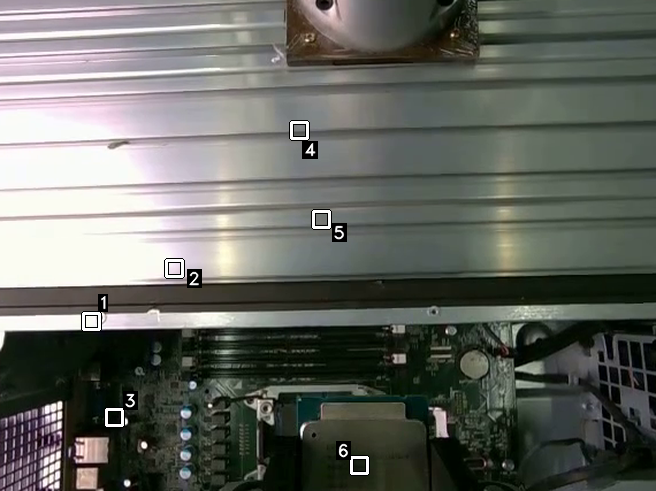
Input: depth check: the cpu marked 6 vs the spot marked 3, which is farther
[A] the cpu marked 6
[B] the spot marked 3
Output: [B]
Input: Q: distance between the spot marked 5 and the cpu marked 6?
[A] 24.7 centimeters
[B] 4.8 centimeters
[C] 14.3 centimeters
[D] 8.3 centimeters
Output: [A]
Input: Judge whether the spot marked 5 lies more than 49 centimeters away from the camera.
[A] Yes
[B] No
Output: [B]
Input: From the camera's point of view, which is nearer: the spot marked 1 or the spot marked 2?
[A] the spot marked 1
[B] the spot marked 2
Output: [A]
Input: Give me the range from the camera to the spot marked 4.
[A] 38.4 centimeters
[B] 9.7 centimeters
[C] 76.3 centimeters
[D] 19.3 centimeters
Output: [A]
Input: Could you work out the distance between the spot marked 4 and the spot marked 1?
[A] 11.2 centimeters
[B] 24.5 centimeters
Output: [B]
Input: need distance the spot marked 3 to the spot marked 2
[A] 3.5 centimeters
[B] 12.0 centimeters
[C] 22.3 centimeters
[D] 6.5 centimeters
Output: [B]
